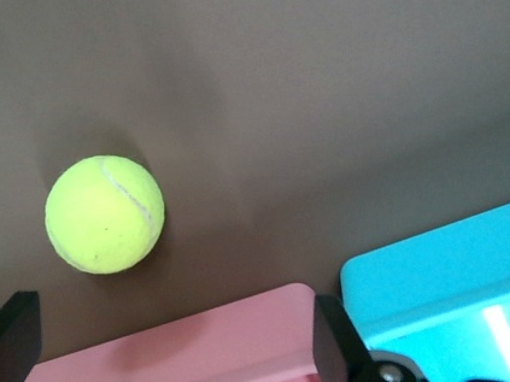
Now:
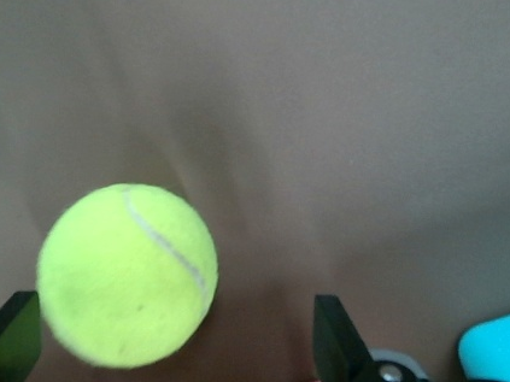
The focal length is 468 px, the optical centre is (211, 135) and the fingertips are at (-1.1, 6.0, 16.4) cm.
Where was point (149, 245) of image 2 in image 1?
[113, 191]
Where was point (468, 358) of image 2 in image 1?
[347, 280]
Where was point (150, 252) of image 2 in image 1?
[113, 195]
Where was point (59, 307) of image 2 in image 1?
[58, 232]
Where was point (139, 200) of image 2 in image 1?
[109, 164]
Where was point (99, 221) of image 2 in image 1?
[83, 180]
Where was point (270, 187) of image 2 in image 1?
[206, 159]
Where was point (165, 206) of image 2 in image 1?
[126, 168]
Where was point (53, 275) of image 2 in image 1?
[54, 212]
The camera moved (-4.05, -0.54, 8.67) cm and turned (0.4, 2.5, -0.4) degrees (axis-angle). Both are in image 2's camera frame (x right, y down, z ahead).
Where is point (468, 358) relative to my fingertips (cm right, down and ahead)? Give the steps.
Match in image 1: (347, 280)
Lens distortion: small
Without the rotation = (347, 280) rotated by (-0.4, -2.5, 0.4) degrees = (324, 283)
Disparity in x = 324 - 468 = -144 px
Pixels from centre = 324 - 211 = 113 px
Depth = (focal length * move right - pixels from centre * move ahead) / disparity = (468 * (-4.05) - 113 * 8.67) / (-144) = (-1895.4 - 979.71) / (-144) = -2875.11 / (-144) = 20.0 cm
Right of the camera ≈ 11.1 cm
Down from the camera ≈ 9.7 cm
Offset = (right, down, depth) - fingertips = (11.1, 9.7, 20.0) - (-1.1, 6.0, 16.4) = (12.2, 3.7, 3.6) cm
If I closed now, would that point be between the fingertips? no
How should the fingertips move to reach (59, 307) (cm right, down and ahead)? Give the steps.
Match in image 1: (58, 232)
Lens distortion: small
Without the rotation = (58, 232) rotated by (-0.4, -2.5, 0.4) degrees = (34, 236)
Disparity in y = 236 - 307 = -71 px
Pixels from centre = 236 - 135 = 101 px
Depth = (focal length * move down - pixels from centre * move ahead) / disparity = (468 * (-0.54) - 101 * 8.67) / (-71) = (-252.72 - 875.67) / (-71) = -1128.39 / (-71) = 15.9 cm
Right of the camera = (x - centre x) * depth / focal length = (59 - 211) * 15.9 / 468 = -5.2 cm
Down from the camera = (y - centre y) * depth / focal length = (307 - 135) * 15.9 / 468 = 5.8 cm
Offset = (right, down, depth) - fingertips = (-5.2, 5.8, 15.9) - (-1.1, 6.0, 16.4) = (-4.1, -0.2, -0.5) cm
If I closed now, would that point be between the fingertips? maybe
